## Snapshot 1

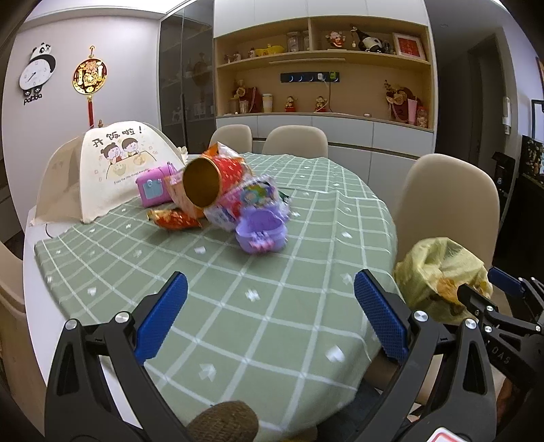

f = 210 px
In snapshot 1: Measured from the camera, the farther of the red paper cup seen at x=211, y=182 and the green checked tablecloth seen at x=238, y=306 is the red paper cup.
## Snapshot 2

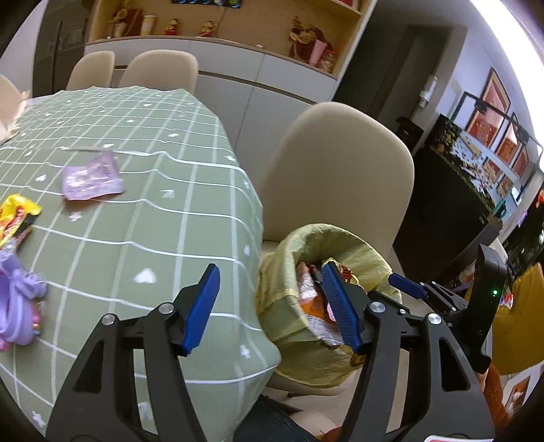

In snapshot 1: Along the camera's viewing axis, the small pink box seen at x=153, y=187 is 39.9 centimeters out.
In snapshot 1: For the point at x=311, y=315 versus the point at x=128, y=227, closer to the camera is the point at x=311, y=315.
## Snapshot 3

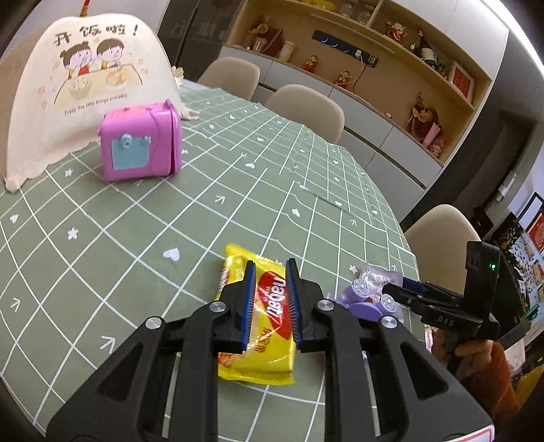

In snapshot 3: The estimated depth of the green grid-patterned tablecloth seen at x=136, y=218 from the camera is 17.9 centimeters.
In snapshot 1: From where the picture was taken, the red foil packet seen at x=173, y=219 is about 30.9 centimeters away.
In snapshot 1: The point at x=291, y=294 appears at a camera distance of 21.2 centimeters.
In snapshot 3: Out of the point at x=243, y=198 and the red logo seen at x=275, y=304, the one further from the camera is the point at x=243, y=198.
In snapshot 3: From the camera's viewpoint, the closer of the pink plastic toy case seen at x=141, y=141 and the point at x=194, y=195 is the pink plastic toy case seen at x=141, y=141.
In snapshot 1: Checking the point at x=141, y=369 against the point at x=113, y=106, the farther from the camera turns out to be the point at x=113, y=106.
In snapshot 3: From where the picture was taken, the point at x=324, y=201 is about 34.4 centimeters away.
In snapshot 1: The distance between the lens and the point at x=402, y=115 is 116.8 centimeters.
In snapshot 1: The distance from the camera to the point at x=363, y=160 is 124.3 centimeters.
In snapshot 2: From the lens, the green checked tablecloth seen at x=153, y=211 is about 17.8 centimeters away.
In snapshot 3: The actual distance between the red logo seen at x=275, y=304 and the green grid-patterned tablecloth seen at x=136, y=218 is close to 15.6 centimeters.
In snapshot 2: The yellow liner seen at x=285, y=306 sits 22.6 centimeters from the camera.
